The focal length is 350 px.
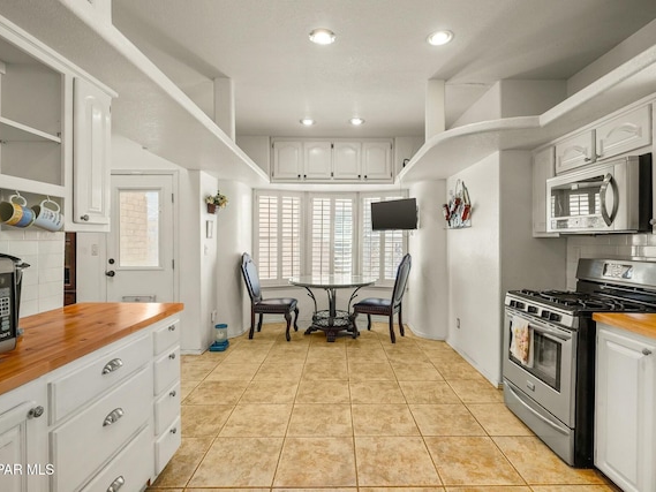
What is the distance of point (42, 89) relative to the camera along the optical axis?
1.74 meters

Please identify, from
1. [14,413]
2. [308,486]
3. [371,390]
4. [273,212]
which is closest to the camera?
[14,413]

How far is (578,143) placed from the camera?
2473mm

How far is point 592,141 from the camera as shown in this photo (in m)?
2.34

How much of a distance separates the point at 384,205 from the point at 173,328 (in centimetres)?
355

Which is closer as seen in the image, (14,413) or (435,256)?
(14,413)

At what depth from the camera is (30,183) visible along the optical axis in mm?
1573

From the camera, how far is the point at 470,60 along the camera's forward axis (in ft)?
8.80

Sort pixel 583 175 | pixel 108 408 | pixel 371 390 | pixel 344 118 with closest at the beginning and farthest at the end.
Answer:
pixel 108 408 < pixel 583 175 < pixel 371 390 < pixel 344 118

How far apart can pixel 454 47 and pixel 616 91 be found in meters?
1.08

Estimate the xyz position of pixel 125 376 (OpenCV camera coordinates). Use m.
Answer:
(-0.91, 0.59, 1.64)

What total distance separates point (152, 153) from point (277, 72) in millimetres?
1557

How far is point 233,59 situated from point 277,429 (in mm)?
2761

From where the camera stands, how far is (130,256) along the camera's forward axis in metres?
4.21

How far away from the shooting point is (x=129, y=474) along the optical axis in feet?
5.44

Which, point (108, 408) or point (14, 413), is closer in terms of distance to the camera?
point (14, 413)

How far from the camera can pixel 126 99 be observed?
217 centimetres

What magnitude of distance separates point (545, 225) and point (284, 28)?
250 cm

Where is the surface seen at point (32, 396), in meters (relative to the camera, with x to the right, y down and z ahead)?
(-0.94, 0.48, 1.17)

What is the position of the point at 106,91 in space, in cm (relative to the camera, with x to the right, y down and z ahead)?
(-118, -82, 194)

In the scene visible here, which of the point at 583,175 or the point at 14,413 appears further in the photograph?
the point at 583,175

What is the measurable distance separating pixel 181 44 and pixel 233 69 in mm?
467

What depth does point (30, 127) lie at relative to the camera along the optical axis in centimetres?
168
